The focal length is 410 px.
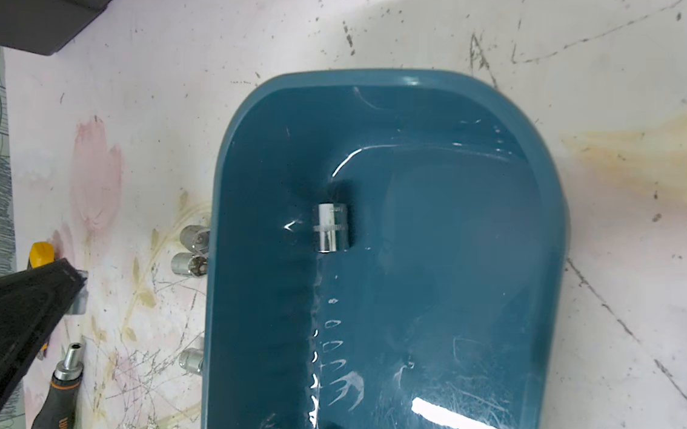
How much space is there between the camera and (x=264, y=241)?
0.757 ft

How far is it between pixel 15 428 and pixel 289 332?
2.206 ft

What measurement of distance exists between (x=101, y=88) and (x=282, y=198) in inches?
12.32

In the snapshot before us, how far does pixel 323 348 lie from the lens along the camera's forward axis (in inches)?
10.12

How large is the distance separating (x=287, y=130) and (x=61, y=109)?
0.417 metres

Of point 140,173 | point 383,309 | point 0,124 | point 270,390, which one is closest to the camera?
point 383,309

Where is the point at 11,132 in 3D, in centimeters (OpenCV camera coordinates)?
(-41.2, -9.2, 63.3)

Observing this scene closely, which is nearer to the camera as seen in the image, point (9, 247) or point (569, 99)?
point (569, 99)

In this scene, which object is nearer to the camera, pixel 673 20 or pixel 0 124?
pixel 673 20

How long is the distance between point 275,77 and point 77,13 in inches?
13.97

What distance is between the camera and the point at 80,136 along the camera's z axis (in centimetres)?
49.3

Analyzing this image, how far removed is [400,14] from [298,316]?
6.63 inches

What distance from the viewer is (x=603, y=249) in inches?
5.94

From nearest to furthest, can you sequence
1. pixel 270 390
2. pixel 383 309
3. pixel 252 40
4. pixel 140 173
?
pixel 383 309 < pixel 270 390 < pixel 252 40 < pixel 140 173

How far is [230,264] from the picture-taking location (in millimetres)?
220

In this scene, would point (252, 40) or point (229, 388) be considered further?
point (252, 40)

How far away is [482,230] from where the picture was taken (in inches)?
7.28

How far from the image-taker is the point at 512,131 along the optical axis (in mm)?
113

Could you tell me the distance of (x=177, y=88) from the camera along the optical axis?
36.8 cm

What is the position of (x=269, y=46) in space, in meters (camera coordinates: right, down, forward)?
(-0.044, -0.101, 0.293)

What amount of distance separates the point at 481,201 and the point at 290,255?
11.3 cm

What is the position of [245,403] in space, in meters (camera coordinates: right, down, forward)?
(-0.052, 0.099, 0.235)

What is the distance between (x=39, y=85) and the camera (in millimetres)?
563
